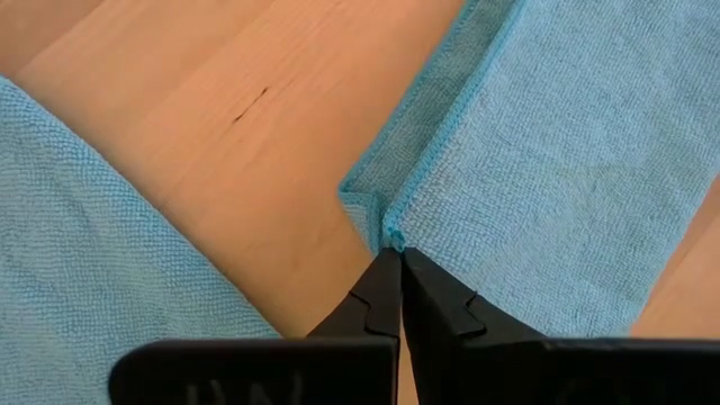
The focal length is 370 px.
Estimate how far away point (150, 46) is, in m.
0.155
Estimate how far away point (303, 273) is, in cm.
16.0
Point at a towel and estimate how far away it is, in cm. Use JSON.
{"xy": [541, 186], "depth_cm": 17.0}
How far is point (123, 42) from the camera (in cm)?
15.4
